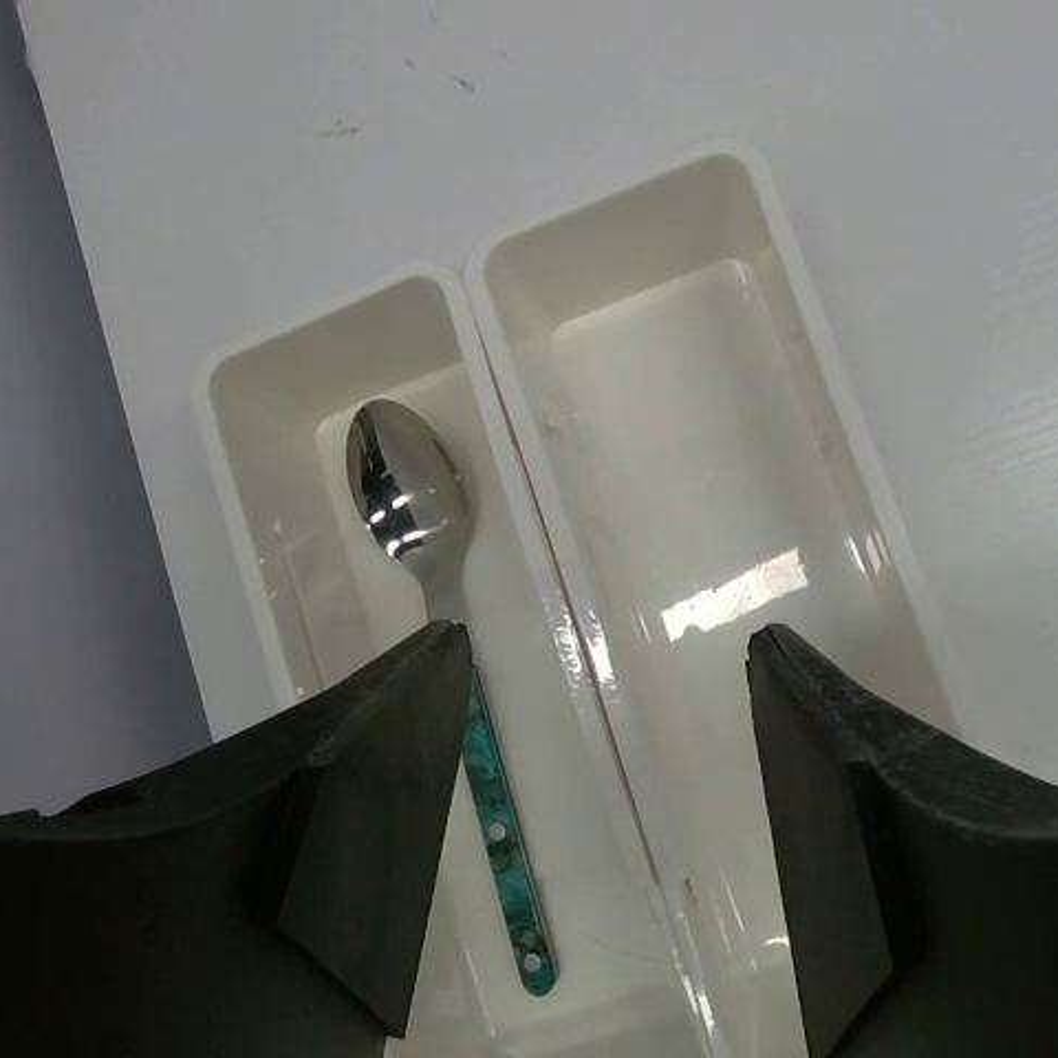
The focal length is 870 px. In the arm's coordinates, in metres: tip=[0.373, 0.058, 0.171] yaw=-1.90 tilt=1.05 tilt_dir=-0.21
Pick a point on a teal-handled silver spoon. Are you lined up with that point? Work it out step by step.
Teal-handled silver spoon: at (415, 497)
Where the gripper would land, going straight down: (714, 651)
Gap right in the picture: about -0.099 m
Gap up in the picture: about 0.054 m
Picture right, in the arm's axes = (cos(yaw), sin(yaw)) = (cos(-1.90), sin(-1.90)) = (-0.323, -0.946)
Picture up, in the arm's axes = (-sin(yaw), cos(yaw)) = (0.946, -0.323)
Move = gap right * picture right + gap up * picture up = -0.099 * (-0.323, -0.946) + 0.054 * (0.946, -0.323) = (0.083, 0.076) m
Goal = tip + move = (0.373, 0.058) + (0.083, 0.076) = (0.456, 0.134) m
Distance to move = sqrt(0.083^2 + 0.076^2) = 0.113 m
Lined up (within 0.02 m)? 0.113 >= 0.02, so no
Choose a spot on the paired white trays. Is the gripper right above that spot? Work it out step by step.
Paired white trays: at (675, 419)
Where the gripper would land, going straight down: (714, 651)
Gap right in the picture: about -0.012 m
Gap up in the picture: about 0.082 m
Picture right, in the arm's axes = (cos(yaw), sin(yaw)) = (cos(-1.90), sin(-1.90)) = (-0.323, -0.946)
Picture up, in the arm's axes = (-sin(yaw), cos(yaw)) = (0.946, -0.323)
Move = gap right * picture right + gap up * picture up = -0.012 * (-0.323, -0.946) + 0.082 * (0.946, -0.323) = (0.081, -0.015) m
Goal = tip + move = (0.373, 0.058) + (0.081, -0.015) = (0.454, 0.043) m
Distance to move = sqrt(0.081^2 + (-0.015)^2) = 0.082 m
Lined up (within 0.02 m)? 0.082 >= 0.02, so no
